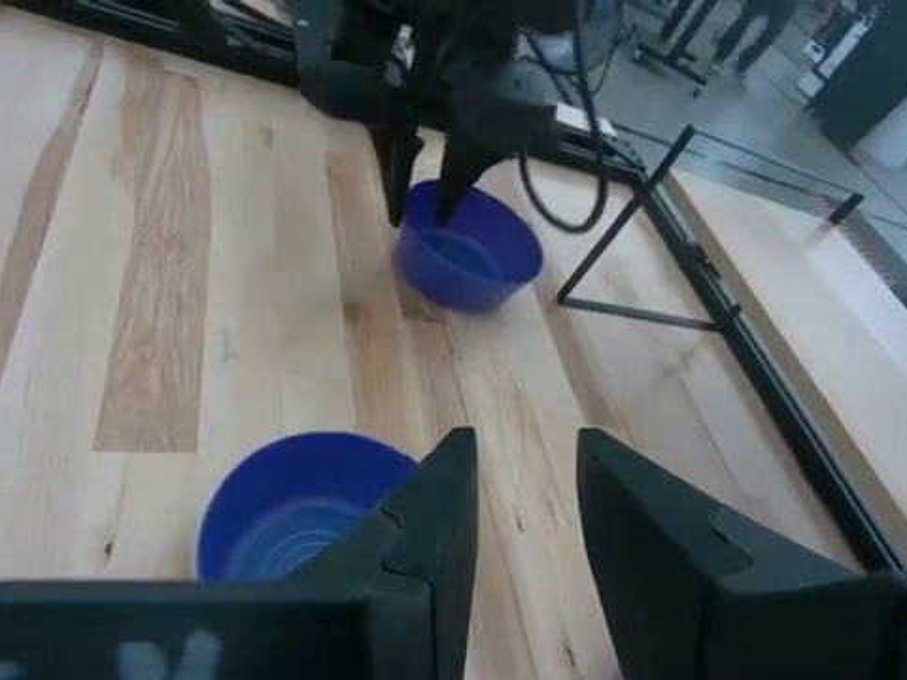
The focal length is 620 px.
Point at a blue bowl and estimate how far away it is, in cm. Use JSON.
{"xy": [305, 488], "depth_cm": 30.2}
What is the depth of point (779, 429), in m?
0.55
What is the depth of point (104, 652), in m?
0.04
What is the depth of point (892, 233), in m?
3.75
